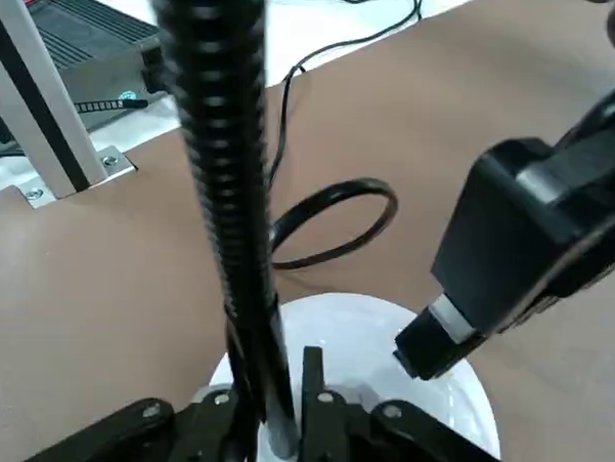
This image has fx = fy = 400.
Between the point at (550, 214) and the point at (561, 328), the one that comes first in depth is the point at (550, 214).
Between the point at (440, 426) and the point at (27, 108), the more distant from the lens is the point at (27, 108).
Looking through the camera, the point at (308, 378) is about 4.9 in away.
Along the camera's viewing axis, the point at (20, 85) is 9.8 in out.
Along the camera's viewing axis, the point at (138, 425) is 3.8 in out.
